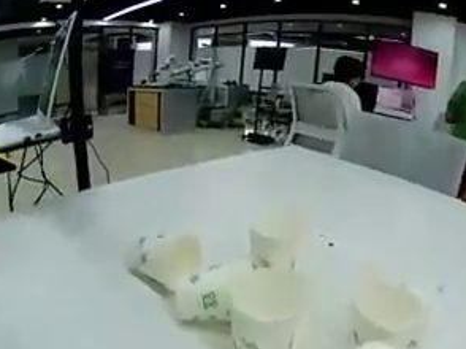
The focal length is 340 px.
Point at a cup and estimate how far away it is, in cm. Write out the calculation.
Position in the image: (268, 292)
Opposite edges: (232, 322), (298, 322)
Size in the image = 298 - 232 = 66 px
Real size ~ 5.7 cm
Distance from the camera = focal length * real size / size in the image = 340 * 5.7 / 66 = 29.4 cm
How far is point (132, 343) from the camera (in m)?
0.325
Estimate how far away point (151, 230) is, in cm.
56.1
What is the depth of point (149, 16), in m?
5.479
